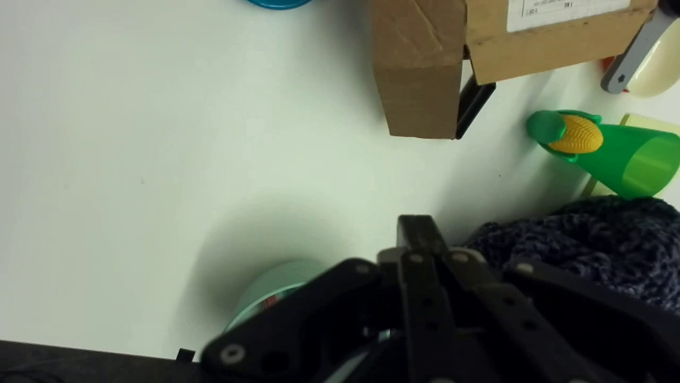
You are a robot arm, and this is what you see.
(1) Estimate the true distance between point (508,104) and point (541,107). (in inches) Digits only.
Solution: 1.8
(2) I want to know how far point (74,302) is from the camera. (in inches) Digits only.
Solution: 14.8
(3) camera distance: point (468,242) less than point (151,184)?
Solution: no
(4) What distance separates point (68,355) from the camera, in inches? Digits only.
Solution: 15.4
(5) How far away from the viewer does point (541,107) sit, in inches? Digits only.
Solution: 17.0
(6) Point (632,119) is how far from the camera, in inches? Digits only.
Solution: 18.7
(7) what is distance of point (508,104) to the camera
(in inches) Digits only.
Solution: 16.5
